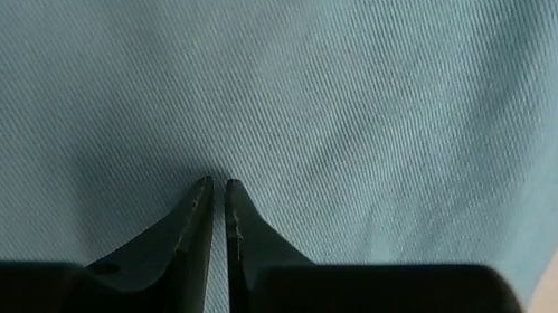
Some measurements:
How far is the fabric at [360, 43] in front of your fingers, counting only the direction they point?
36 mm.
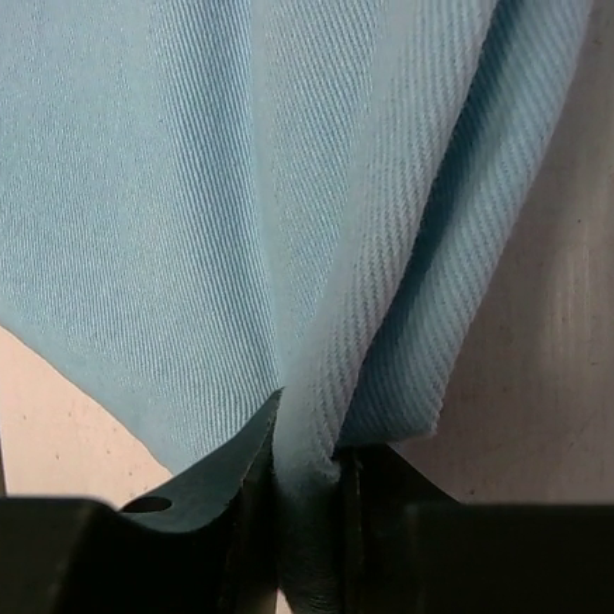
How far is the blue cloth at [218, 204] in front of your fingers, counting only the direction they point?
52 mm.
